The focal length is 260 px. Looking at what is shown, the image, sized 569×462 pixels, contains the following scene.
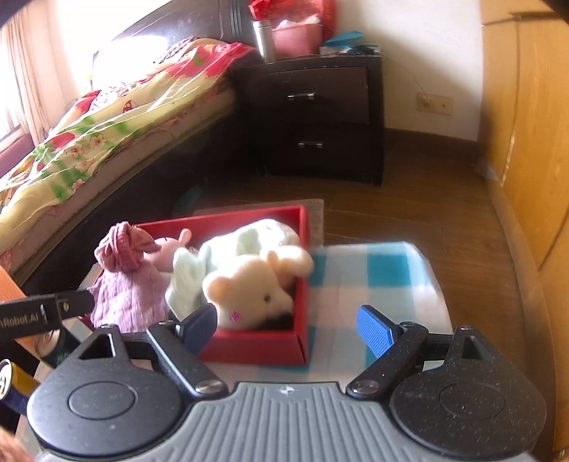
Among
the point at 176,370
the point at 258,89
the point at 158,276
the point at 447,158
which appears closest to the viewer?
the point at 176,370

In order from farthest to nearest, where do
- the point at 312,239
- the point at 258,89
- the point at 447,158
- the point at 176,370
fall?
the point at 447,158 → the point at 258,89 → the point at 312,239 → the point at 176,370

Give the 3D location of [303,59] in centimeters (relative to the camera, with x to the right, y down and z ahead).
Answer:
(5.5, -61.8, 71.5)

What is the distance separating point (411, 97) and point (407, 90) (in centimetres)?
3.7

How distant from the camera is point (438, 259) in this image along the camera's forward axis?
2.134 feet

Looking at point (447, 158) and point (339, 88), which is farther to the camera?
point (447, 158)

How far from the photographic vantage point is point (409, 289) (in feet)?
0.959

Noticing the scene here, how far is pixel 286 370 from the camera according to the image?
250 millimetres

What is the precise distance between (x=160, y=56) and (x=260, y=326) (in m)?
1.497

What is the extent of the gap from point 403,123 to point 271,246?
1.135 metres

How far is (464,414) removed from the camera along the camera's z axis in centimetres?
4.0

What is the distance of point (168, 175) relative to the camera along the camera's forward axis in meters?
0.704

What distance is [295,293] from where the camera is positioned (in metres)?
0.243

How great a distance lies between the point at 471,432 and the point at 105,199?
0.714 meters

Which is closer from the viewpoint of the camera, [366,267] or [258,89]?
[366,267]

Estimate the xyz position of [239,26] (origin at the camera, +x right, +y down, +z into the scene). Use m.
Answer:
(-0.212, -0.995, 0.874)

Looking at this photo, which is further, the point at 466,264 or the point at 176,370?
the point at 466,264

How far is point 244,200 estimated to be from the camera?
1.018 metres

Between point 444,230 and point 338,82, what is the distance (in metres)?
0.579

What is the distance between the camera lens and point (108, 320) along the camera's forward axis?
23.2 centimetres

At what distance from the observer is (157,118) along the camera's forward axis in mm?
606

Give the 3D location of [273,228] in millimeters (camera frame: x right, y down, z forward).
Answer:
(-15, -21, 299)

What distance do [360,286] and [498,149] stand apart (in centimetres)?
87.5
